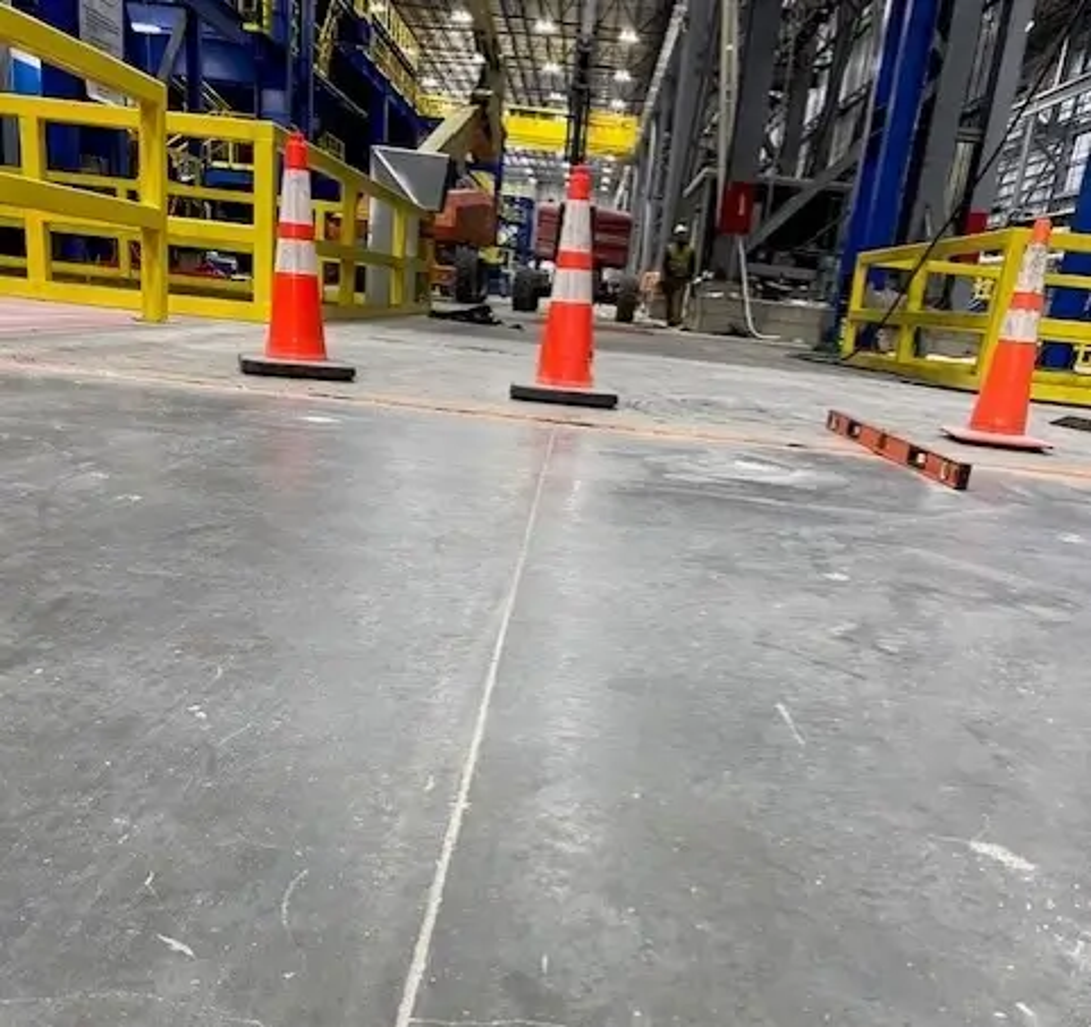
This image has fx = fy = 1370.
How far away does the orange traffic cone at 295,286 sit from the point where this was shot?
Answer:
Around 4.50m.
What would the orange traffic cone at 295,286 measure tip to tip?
Answer:
Around 0.81m.
